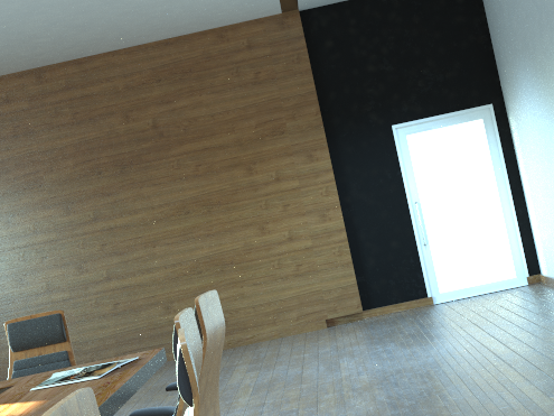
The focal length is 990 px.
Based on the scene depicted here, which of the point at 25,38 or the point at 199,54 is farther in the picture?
the point at 199,54

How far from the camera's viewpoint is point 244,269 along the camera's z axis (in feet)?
38.2

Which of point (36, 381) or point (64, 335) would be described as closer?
point (36, 381)

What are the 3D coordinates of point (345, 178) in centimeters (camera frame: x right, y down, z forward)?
(81, -34, 1170)

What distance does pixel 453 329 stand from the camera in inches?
372

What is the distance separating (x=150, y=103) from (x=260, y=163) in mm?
1472

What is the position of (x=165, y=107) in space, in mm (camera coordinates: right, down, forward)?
(-1318, -1186, 11686)

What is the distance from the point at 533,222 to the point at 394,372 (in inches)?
169

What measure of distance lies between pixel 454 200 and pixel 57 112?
4.80 meters

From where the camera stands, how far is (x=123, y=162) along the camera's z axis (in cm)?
1171

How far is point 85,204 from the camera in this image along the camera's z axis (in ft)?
38.5

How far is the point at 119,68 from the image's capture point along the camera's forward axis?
11.7 m

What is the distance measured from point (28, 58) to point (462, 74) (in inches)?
197

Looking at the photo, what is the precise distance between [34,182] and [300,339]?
3663 mm

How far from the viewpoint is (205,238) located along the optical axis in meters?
11.7

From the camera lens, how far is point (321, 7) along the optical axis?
11.7 m

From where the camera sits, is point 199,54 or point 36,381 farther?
point 199,54

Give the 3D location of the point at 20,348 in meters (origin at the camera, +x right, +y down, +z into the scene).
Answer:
(-1.62, 0.88, 6.25)

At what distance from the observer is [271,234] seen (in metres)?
11.6

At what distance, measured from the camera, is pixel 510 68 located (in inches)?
430

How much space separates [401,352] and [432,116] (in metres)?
3.81

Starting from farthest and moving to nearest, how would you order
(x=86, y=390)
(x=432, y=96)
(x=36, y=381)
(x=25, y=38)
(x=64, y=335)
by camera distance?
(x=432, y=96) > (x=25, y=38) > (x=64, y=335) > (x=36, y=381) > (x=86, y=390)

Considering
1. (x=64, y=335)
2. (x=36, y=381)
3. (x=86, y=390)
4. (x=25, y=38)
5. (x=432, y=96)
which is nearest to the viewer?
(x=86, y=390)
